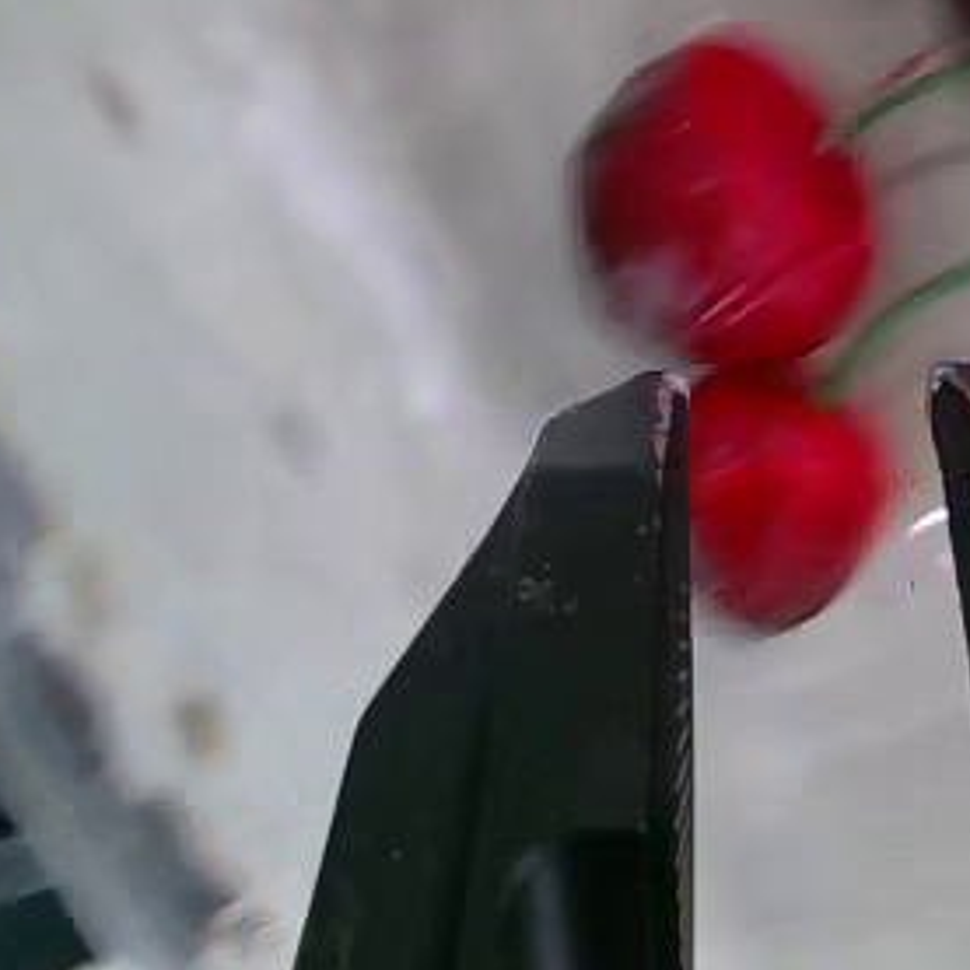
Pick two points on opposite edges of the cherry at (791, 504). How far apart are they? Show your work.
Real size: about 2.5 cm
Endpoints: (791, 379), (791, 625)
Size in pixels = 625 - 379 = 246 px
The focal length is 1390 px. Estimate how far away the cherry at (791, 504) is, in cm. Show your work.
Distance = focal length * real size / size in pixels = 1390 * 2.5 / 246 = 14.1 cm
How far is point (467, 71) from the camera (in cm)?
14.4
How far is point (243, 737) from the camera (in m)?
0.170
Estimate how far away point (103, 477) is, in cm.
16.2
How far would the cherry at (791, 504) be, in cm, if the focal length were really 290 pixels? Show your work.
Distance = focal length * real size / size in pixels = 290 * 2.5 / 246 = 2.9 cm
